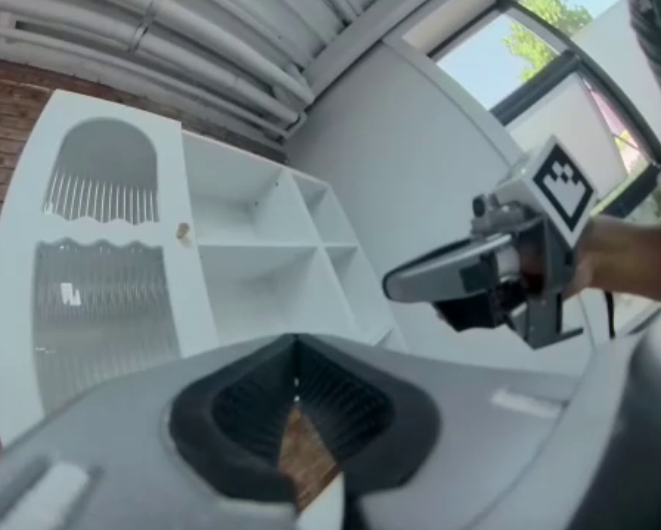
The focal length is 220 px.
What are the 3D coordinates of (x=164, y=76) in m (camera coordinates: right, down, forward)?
(-0.704, -0.821, 0.583)

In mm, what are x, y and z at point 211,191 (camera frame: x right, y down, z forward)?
(-398, -244, 651)

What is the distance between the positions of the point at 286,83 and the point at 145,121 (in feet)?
2.957

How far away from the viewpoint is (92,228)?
0.194 meters

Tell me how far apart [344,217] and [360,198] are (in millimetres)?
346

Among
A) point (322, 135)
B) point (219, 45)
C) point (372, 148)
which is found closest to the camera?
point (219, 45)

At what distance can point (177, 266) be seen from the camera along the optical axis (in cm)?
29.0

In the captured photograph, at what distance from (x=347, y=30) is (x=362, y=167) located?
3.178ft

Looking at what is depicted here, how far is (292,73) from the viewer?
44.06 inches

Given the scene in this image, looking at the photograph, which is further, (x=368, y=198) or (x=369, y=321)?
(x=368, y=198)

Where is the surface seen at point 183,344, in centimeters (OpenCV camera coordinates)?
(-19.2, 11.6, 25.9)

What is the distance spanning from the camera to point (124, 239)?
231mm

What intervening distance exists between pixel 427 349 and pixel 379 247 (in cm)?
54.6

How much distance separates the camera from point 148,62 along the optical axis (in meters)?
0.512

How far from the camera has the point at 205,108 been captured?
88.6cm

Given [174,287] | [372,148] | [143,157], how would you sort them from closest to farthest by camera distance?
[174,287] < [143,157] < [372,148]

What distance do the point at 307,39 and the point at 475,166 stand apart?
50.40 inches

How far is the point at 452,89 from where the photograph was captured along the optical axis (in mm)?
897

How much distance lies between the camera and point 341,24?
3.230ft

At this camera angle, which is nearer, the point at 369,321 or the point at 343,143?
the point at 369,321

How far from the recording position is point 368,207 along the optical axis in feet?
3.948

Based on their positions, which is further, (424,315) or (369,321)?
(424,315)

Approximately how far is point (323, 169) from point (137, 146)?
1.140 meters
